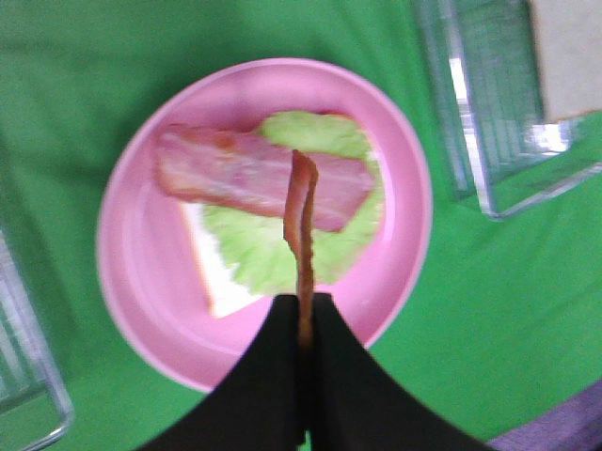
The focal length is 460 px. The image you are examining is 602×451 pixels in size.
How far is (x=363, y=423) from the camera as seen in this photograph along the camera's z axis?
0.213 ft

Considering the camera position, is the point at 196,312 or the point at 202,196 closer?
the point at 202,196

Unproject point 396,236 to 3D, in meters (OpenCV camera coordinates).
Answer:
(0.070, 0.023, 0.333)

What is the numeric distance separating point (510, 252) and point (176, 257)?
0.889 ft

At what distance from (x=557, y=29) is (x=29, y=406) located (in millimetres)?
430

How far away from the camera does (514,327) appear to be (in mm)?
402

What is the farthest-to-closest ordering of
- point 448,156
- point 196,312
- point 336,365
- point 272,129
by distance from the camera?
point 448,156
point 196,312
point 272,129
point 336,365

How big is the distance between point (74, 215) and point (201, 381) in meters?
0.123

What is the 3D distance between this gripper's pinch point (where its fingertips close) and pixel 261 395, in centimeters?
4.8

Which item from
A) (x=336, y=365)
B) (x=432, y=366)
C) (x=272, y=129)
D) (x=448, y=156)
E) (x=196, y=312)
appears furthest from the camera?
(x=432, y=366)

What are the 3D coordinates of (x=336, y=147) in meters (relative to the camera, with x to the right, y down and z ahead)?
(0.023, -0.035, 0.289)

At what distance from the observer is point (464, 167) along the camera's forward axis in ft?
1.177

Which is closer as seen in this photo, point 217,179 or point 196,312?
point 217,179

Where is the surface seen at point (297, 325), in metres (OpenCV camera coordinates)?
(0.000, 0.026, 0.099)

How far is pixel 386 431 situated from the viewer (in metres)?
0.063

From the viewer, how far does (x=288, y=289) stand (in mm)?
294

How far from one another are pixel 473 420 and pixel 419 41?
1.033ft

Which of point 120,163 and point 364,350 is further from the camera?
point 120,163

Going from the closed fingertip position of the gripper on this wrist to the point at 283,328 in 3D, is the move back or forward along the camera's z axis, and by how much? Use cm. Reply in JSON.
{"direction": "back", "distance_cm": 2.4}

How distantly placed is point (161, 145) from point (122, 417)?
0.572 feet

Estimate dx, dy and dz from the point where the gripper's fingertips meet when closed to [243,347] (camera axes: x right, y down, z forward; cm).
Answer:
(-3.7, 6.3, 18.7)

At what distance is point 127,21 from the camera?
267 mm

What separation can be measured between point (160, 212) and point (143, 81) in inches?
3.08

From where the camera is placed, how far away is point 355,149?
0.293 metres

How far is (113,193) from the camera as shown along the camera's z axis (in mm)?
249

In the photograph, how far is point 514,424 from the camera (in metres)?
0.419

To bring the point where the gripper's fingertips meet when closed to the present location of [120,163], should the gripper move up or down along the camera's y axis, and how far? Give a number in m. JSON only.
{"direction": "up", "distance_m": 0.054}
